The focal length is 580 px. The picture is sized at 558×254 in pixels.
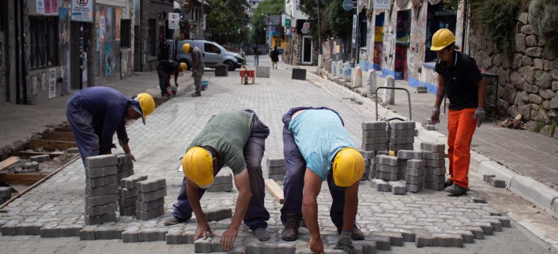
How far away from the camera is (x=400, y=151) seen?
688 cm

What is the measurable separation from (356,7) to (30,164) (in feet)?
93.6

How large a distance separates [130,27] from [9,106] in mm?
13658

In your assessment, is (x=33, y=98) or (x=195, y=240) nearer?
(x=195, y=240)

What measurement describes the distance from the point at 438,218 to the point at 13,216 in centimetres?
414

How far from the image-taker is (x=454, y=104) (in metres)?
6.68

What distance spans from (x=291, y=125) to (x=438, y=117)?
9.86 ft

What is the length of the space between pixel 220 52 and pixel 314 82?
8274 millimetres

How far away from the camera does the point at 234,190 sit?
269 inches

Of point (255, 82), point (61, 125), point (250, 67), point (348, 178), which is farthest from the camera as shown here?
point (250, 67)

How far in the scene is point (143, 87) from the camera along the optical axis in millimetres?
20984

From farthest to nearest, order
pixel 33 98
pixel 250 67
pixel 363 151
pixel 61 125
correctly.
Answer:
pixel 250 67, pixel 33 98, pixel 61 125, pixel 363 151

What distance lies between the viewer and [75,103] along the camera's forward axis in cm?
621

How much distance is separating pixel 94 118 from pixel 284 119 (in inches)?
94.1

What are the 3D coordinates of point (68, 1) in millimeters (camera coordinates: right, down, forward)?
(-6184, -3691, 16906)

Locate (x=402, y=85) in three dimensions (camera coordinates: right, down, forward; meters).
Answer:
(4.68, -1.58, 21.81)

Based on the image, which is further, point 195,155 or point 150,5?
point 150,5

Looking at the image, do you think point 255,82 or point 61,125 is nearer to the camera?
point 61,125

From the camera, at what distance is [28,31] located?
14227 mm

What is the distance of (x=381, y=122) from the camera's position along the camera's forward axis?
7.38 metres

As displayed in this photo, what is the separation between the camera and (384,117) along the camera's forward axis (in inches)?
528

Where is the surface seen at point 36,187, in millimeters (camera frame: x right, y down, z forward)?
(-2903, 720, 6887)

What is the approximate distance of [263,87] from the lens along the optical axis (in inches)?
869
